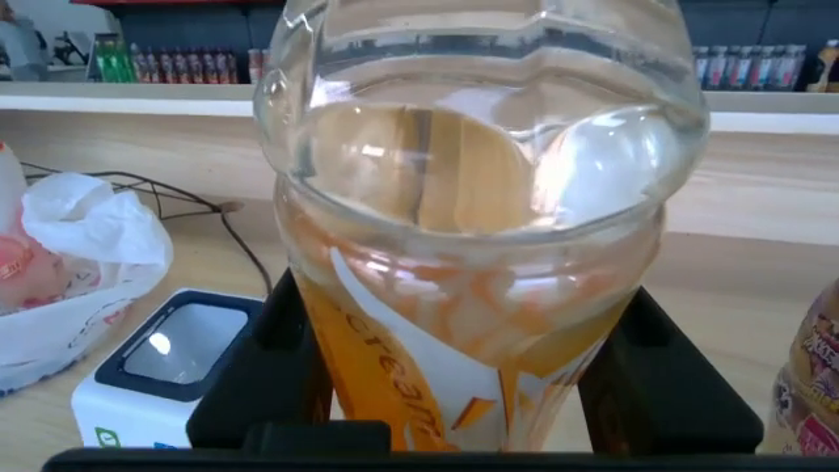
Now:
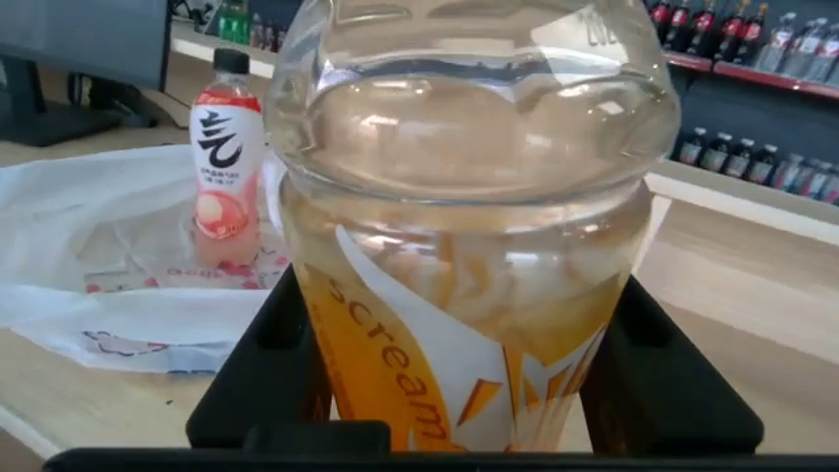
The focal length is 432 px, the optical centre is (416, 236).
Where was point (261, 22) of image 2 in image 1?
[140, 51]
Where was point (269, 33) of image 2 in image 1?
[152, 60]
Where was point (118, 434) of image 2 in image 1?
out of view
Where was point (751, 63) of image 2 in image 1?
out of view
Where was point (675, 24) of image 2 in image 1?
out of view
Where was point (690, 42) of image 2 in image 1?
out of view
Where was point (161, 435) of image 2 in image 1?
out of view
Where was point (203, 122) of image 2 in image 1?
out of view
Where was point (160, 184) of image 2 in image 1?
out of view
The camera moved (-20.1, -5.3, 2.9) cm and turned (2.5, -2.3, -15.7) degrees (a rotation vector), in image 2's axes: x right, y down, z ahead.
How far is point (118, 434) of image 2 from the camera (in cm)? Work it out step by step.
In image 1: out of view, so can't triangulate
Estimated depth ≈ 27.4 cm
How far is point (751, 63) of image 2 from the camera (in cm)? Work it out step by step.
In image 1: out of view, so can't triangulate
Estimated depth ≈ 156.4 cm
